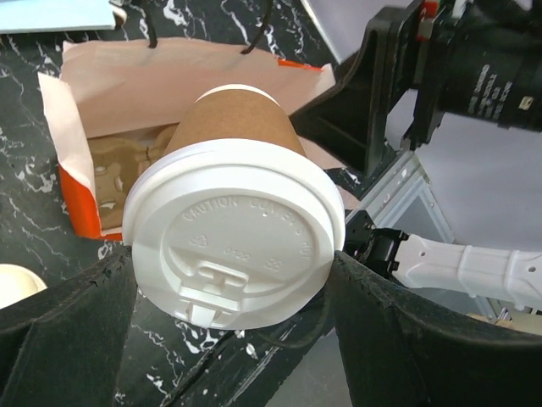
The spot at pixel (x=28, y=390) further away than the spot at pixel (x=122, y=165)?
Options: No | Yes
No
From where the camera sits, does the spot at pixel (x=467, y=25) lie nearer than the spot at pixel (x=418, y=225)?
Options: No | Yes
Yes
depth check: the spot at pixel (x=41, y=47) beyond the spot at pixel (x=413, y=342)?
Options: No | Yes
Yes
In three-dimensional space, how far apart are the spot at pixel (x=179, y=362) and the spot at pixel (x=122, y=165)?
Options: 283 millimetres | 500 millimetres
283 millimetres
